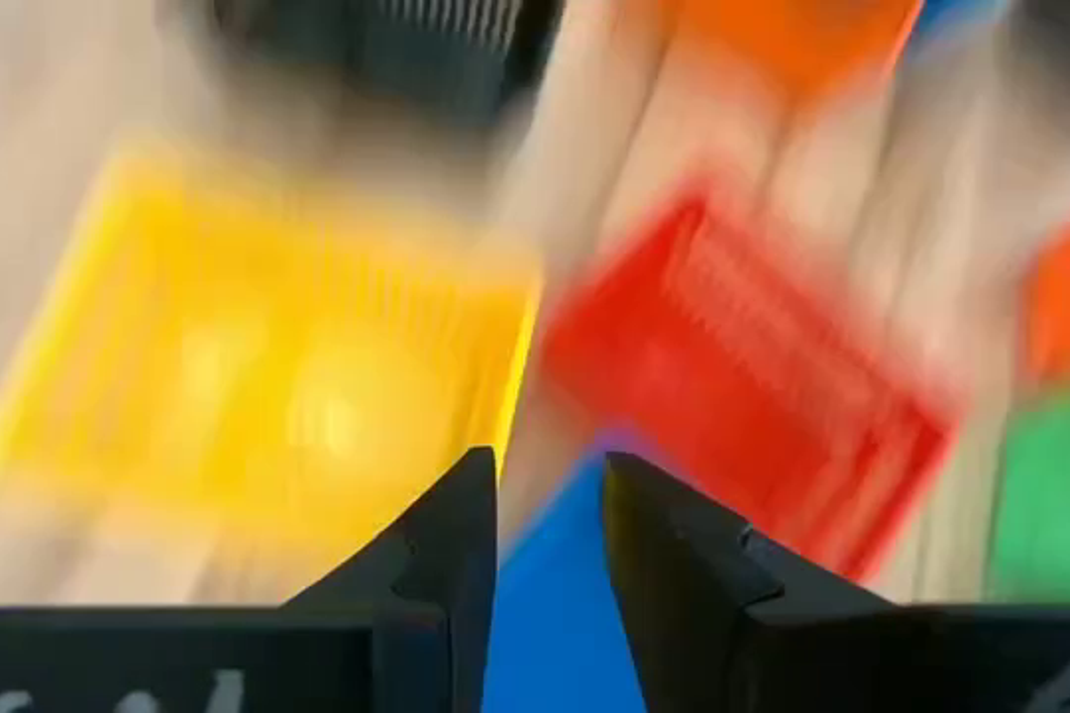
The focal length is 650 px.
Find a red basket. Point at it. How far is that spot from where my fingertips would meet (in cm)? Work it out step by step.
Where the fingertips would meet: pixel (561, 470), depth ≈ 10.9 cm
Red basket: pixel (708, 355), depth ≈ 29.9 cm
Forward = object depth - fingertip depth = 29.9 - 10.9 = 19.0 cm
Right of the fingertips ≈ 8.7 cm
Down from the fingertips ≈ -2.1 cm
Straight-line distance = sqrt(forward^2 + right^2 + down^2) = sqrt(19.0^2 + 8.7^2 + (-2.1)^2) = 21.0 cm
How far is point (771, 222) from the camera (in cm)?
32.4
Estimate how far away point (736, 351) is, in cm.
30.2
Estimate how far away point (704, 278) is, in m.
0.31
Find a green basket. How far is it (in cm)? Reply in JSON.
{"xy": [1061, 561], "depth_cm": 27.5}
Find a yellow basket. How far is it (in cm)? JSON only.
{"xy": [264, 375], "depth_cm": 24.9}
